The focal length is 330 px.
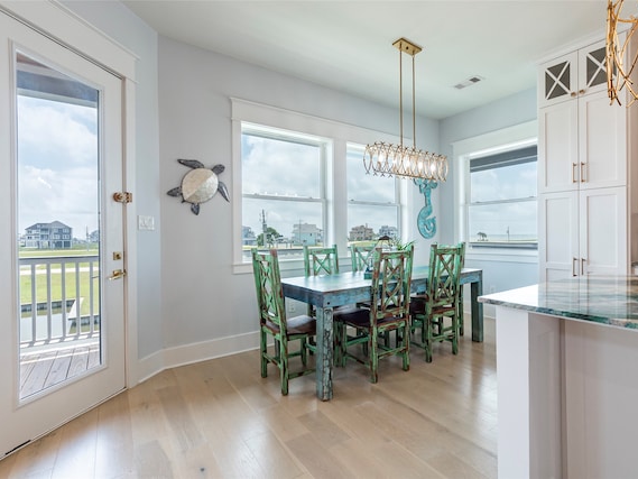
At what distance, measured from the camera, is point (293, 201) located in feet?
12.5

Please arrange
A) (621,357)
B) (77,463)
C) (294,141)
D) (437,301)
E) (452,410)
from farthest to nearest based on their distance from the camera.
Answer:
1. (294,141)
2. (437,301)
3. (452,410)
4. (77,463)
5. (621,357)

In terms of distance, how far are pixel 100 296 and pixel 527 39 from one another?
4149 millimetres

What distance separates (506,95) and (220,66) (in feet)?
11.6

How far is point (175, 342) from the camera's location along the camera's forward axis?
9.79 ft

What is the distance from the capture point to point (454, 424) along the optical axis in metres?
1.99

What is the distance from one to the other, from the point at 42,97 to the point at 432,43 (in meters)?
3.06

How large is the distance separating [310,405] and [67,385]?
1.56 metres

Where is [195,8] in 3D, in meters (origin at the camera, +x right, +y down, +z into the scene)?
(-0.96, -1.79, 2.57)

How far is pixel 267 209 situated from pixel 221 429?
221 centimetres

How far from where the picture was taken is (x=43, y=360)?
6.59ft

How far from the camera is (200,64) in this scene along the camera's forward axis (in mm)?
3120

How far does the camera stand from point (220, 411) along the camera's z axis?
2197 mm

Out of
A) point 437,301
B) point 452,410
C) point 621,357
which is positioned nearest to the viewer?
point 621,357

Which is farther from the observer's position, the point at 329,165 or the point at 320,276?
the point at 329,165

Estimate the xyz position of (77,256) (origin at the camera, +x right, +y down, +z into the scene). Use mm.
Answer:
(-1634, 114, 2246)

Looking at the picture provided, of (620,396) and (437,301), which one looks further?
(437,301)

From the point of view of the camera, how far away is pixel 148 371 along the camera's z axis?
274cm

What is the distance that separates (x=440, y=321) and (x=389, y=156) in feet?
5.74

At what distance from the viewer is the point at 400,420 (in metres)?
2.05

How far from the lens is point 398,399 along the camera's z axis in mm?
2308

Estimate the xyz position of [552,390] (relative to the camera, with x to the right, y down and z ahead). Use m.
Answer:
(0.91, 0.59, 1.28)

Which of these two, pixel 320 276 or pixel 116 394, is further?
pixel 320 276
